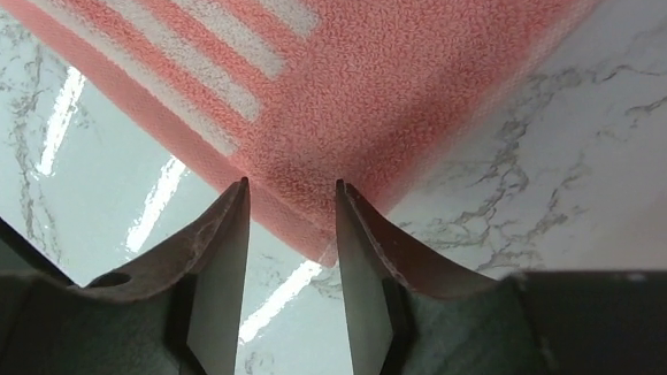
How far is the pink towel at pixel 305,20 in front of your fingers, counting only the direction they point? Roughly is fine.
~4 centimeters
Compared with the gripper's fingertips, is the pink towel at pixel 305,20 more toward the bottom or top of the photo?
top
